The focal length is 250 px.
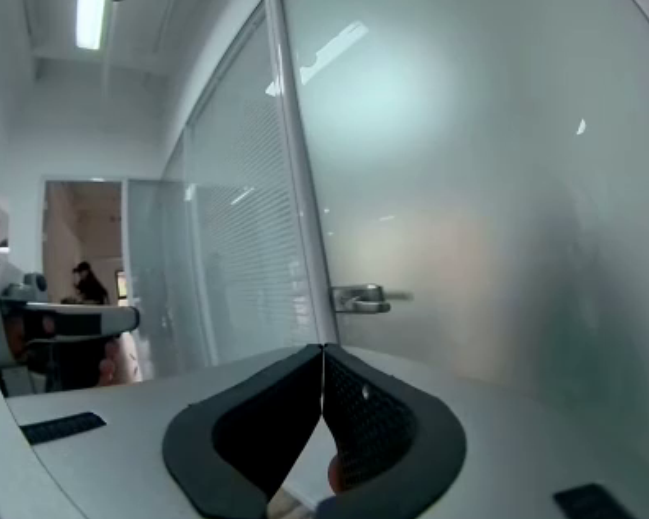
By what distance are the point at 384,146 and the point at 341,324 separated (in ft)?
1.58

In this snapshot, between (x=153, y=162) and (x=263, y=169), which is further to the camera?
(x=153, y=162)

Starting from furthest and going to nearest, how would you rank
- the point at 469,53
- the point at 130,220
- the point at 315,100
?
1. the point at 130,220
2. the point at 315,100
3. the point at 469,53

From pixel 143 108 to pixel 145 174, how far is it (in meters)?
0.85

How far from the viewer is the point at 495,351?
41.2cm

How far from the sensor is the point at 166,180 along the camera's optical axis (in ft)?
6.99

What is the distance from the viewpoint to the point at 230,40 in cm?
95.2

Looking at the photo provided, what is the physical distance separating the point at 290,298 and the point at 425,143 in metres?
0.61

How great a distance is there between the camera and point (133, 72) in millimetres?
1997

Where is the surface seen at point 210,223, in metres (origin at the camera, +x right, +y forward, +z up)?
(-0.632, 1.284, 0.191)

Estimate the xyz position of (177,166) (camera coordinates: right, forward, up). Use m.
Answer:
(-1.210, 1.750, 0.745)

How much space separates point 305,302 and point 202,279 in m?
1.01

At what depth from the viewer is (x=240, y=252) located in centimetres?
104.6

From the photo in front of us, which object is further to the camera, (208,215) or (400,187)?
(208,215)

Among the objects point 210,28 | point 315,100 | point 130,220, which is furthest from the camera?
point 130,220

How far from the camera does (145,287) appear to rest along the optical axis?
2.24 metres

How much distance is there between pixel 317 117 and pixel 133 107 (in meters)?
2.94

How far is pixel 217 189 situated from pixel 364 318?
0.99 m

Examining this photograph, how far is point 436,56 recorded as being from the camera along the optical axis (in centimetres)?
39.1

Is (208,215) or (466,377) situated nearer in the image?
(466,377)

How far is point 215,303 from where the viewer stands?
1.35 meters

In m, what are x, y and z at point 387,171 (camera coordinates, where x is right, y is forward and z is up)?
(0.145, 0.529, 0.198)

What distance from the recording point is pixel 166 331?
2356 mm
